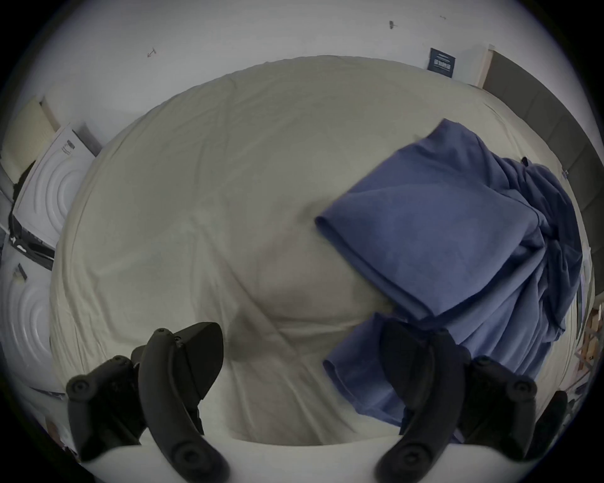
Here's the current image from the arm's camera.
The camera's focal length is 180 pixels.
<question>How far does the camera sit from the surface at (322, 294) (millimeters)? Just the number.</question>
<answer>112</answer>
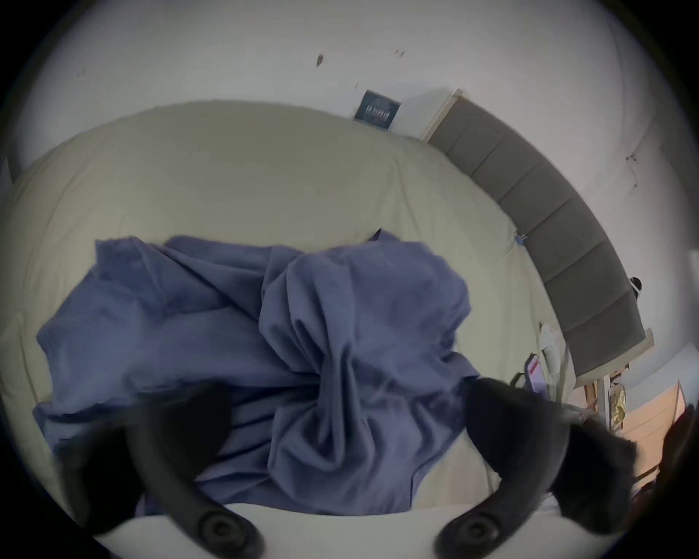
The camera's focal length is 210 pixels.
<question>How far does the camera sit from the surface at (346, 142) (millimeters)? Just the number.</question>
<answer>464</answer>
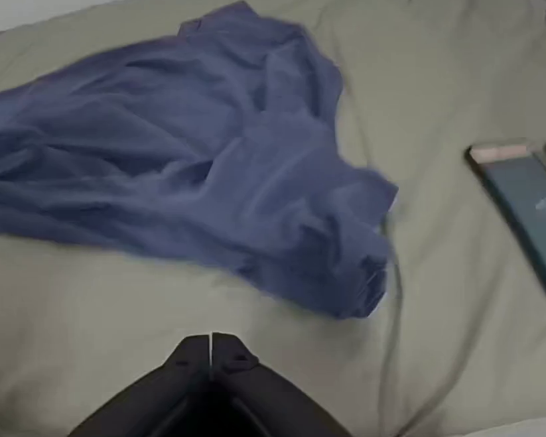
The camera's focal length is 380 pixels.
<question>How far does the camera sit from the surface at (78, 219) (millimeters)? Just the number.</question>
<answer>269</answer>
